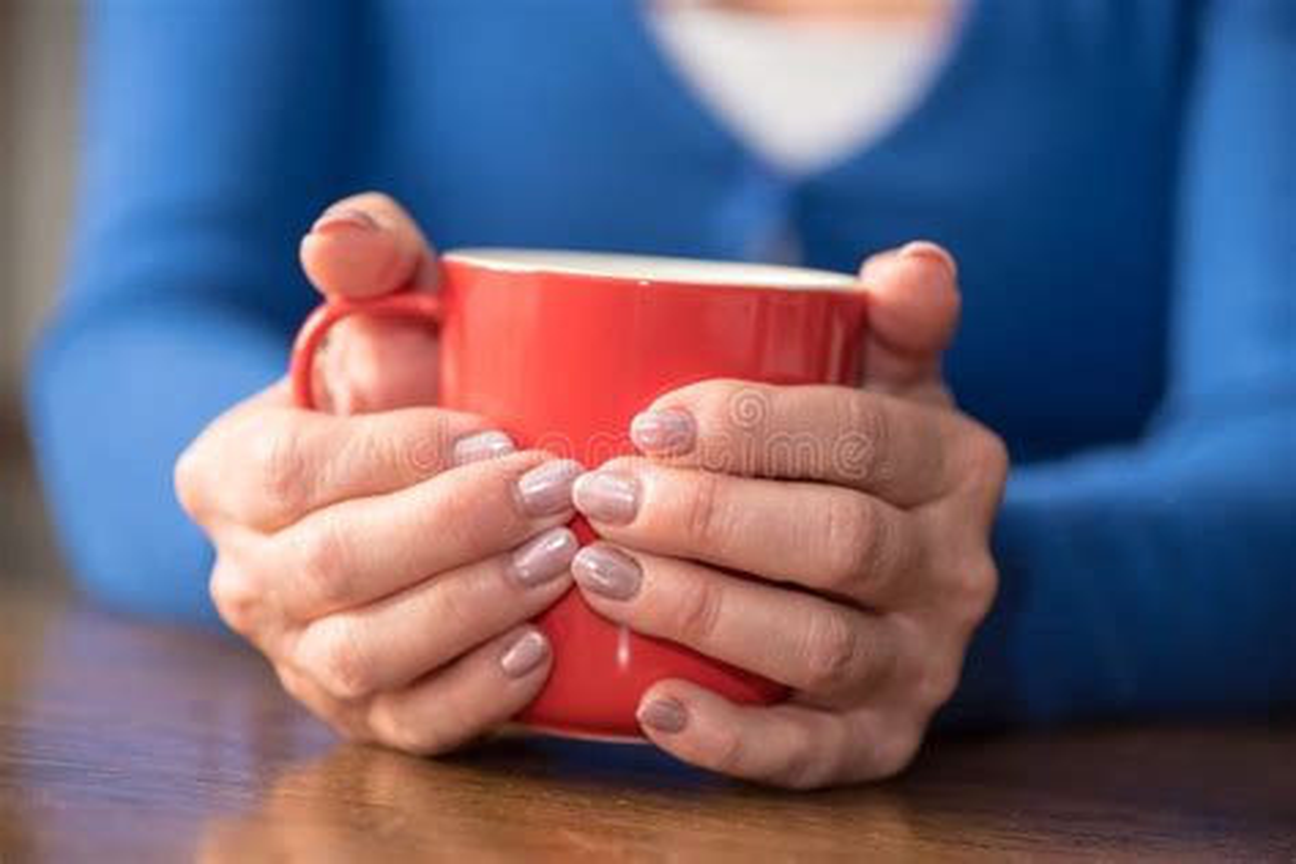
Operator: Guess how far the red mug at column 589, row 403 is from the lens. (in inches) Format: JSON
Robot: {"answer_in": 22.0}
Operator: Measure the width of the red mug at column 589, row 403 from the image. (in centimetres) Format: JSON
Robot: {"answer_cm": 9.8}
